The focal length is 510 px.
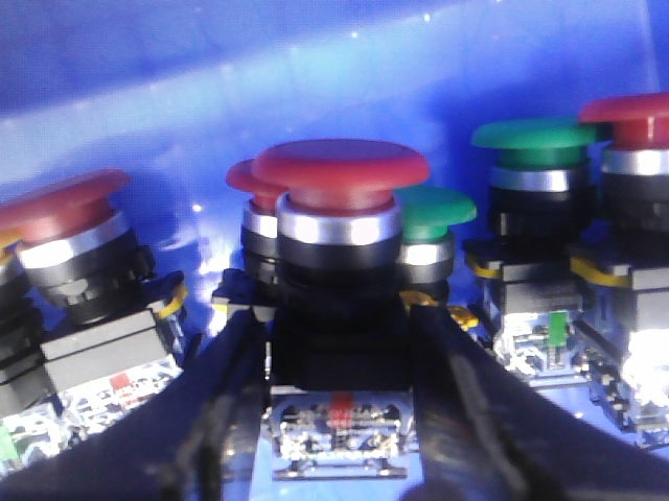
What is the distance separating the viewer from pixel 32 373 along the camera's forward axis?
0.15 m

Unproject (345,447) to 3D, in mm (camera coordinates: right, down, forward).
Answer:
(2, 47, 110)

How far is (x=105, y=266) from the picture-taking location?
0.14 m

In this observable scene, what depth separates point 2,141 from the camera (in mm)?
160

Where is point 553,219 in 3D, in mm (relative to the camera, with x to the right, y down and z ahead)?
(61, -2, 144)

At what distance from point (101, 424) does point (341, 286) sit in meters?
0.10

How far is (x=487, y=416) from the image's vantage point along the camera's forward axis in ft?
0.22

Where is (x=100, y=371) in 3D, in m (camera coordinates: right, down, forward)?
(-0.067, 0.041, 0.148)

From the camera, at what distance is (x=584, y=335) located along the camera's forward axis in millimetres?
143

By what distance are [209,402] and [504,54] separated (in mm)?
140

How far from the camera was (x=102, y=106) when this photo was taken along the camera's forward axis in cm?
15.9

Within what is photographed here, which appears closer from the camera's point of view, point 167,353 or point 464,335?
point 464,335

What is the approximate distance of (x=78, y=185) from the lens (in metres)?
0.14

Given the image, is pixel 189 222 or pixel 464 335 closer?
pixel 464 335

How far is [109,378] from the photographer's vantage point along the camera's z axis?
149 millimetres

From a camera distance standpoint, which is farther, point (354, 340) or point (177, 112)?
point (177, 112)

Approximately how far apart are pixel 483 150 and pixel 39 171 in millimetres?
141

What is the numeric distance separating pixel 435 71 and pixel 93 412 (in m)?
0.15

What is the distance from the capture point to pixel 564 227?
14.5 centimetres

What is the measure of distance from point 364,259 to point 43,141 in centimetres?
11.6

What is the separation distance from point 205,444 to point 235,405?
0.055 ft
